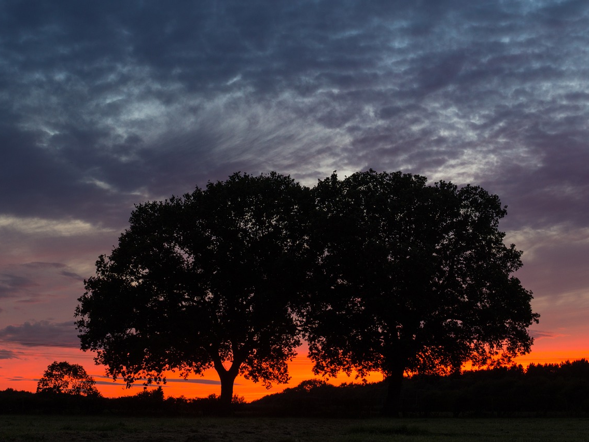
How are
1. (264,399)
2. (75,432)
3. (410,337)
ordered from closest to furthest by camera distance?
(75,432), (410,337), (264,399)

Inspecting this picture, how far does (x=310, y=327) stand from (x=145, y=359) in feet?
46.6

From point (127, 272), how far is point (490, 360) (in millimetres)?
31531

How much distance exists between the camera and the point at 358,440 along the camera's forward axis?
21707 mm

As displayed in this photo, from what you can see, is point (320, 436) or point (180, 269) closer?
point (320, 436)

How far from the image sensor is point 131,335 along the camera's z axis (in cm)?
4703

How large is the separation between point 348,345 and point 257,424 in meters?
15.9

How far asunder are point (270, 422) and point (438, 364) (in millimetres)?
18146

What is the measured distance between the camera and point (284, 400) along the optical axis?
168 feet

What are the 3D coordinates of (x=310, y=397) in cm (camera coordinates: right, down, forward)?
(144, 1612, 5258)

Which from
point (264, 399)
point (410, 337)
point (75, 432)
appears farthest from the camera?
point (264, 399)

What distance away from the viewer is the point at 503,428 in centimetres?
3289

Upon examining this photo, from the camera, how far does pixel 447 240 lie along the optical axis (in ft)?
157

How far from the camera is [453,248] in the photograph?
4741 cm

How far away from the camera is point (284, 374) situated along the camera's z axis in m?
52.1

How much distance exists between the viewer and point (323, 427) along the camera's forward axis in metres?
32.3

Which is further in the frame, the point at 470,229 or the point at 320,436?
the point at 470,229

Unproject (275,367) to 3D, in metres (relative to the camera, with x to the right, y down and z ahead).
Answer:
(-1.74, 13.10, 51.71)

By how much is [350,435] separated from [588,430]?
15336 mm

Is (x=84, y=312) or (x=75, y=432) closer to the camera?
(x=75, y=432)

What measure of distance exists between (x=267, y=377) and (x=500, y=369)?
20258 mm

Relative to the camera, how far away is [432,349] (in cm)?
4781

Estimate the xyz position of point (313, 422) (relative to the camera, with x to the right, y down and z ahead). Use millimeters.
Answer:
(1360, 14062, 40298)
